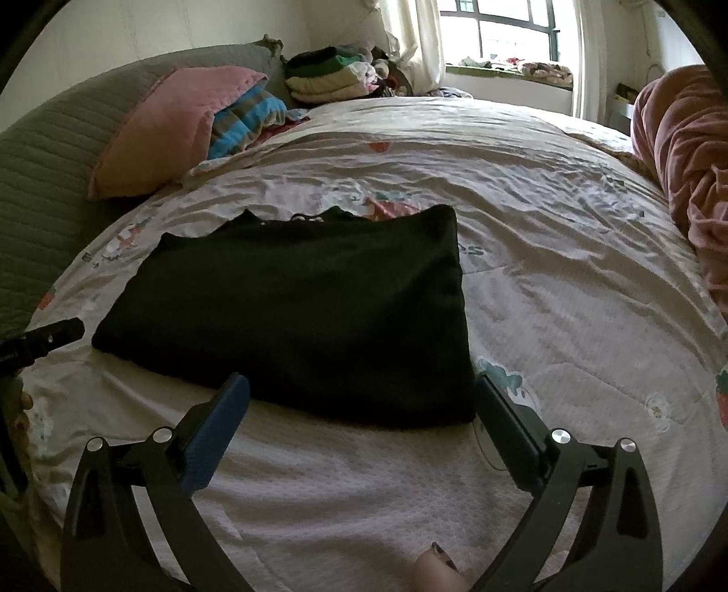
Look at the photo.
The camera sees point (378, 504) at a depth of 0.12 meters.
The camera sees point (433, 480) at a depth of 0.12 meters.
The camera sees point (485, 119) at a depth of 0.74 meters.
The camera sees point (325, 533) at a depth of 0.11 meters.
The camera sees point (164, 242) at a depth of 0.35 meters.
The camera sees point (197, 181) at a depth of 0.56 meters.
